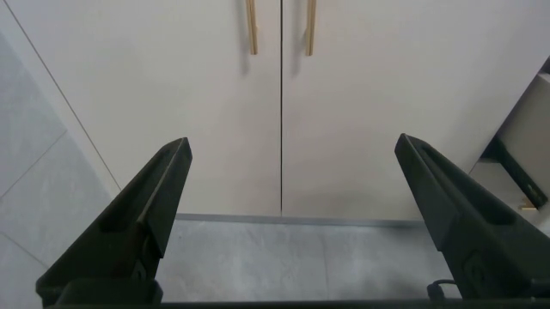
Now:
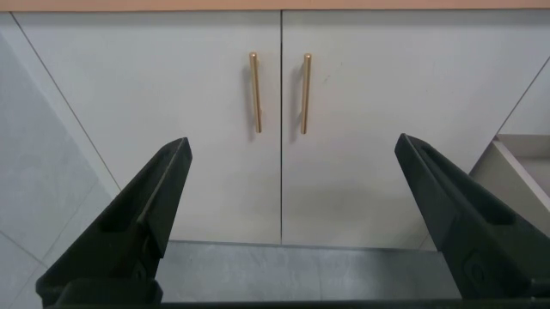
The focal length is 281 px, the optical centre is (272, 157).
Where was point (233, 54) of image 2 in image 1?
out of view
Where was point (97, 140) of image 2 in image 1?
[62, 76]
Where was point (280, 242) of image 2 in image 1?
[280, 214]
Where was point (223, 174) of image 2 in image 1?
[213, 123]
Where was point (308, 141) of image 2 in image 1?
[313, 74]
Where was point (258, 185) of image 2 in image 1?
[254, 138]
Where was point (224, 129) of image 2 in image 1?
[213, 58]
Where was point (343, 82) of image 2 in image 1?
out of view
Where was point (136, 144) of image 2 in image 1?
[109, 82]
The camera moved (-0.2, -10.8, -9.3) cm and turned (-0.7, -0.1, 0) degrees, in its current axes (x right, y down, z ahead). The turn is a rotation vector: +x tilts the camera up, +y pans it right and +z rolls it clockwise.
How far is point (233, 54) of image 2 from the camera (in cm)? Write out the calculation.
Same point in image 1: out of view, so can't triangulate
Depth: about 42.7 cm
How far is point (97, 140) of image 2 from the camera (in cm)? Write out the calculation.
Same point in image 1: (62, 76)
Lens distortion: small
Corrected for the turn = (62, 76) rotated by (0.7, 0.1, 0) degrees = (62, 72)
Parallax in y = 72 - 140 = -68 px
Pixels from centre = 72 - 157 = -85 px
Depth = (focal length * move down - pixels from centre * move ahead) / parallax = (281 * (-10.8) - (-85) * (-9.3)) / (-68) = (-3034.8 - 790.5) / (-68) = -3825.3 / (-68) = 56.3 cm
